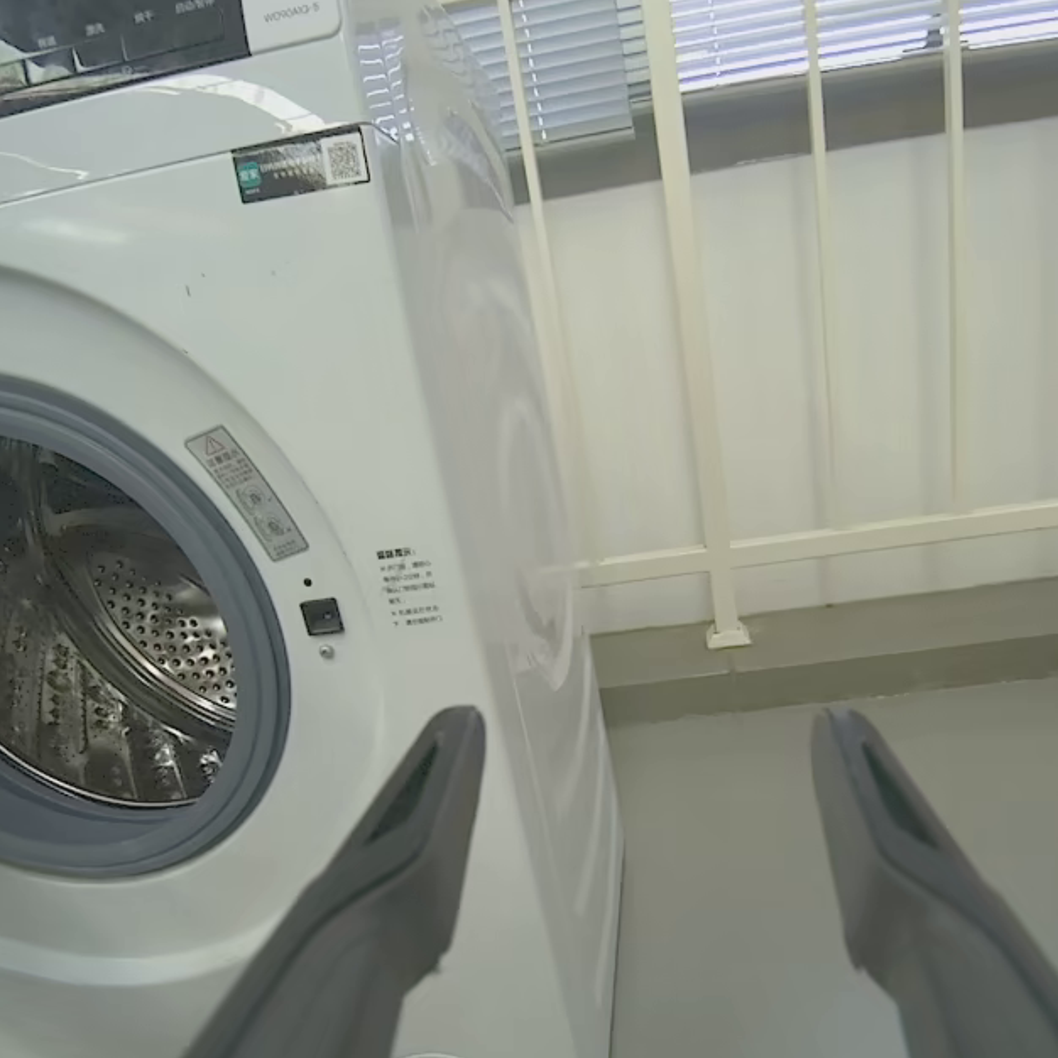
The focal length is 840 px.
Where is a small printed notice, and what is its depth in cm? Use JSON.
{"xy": [242, 482], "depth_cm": 45.8}
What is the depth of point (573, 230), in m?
1.199
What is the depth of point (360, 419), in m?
0.428
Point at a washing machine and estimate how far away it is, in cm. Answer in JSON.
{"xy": [39, 321], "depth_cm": 43.3}
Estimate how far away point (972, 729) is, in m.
1.115
